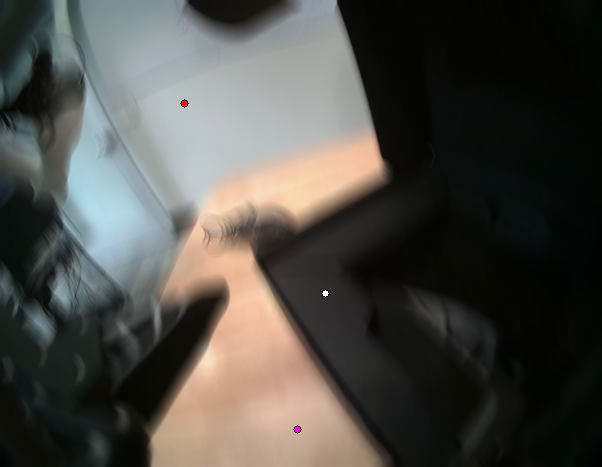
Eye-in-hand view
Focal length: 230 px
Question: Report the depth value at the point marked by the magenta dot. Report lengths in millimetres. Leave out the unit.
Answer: 190

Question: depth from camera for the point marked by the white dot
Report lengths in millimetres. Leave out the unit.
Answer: 136

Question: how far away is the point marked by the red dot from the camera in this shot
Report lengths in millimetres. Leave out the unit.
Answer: 1625

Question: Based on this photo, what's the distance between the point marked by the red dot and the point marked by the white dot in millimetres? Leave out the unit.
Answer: 1991

